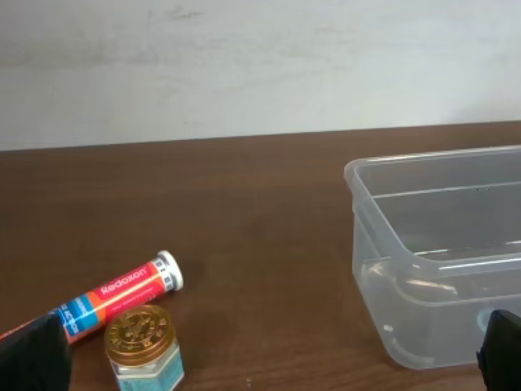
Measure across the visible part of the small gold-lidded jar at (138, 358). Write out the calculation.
Real span ≈ 3.7 cm
Opposite edges: (113, 367), (176, 346)
Span in the image = √((176 − 113)² + (367 − 346)²) = 66 px
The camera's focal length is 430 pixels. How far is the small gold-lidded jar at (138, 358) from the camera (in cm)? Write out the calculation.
Distance from the camera = focal length × real span ÷ span in the image = 430 × 3.7 ÷ 66 = 24.1 cm
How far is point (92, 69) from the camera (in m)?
0.557
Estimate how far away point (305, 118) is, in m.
0.624
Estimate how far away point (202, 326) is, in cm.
31.8
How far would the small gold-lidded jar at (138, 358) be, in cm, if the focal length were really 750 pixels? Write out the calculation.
Distance from the camera = focal length × real span ÷ span in the image = 750 × 3.7 ÷ 66 = 42.0 cm
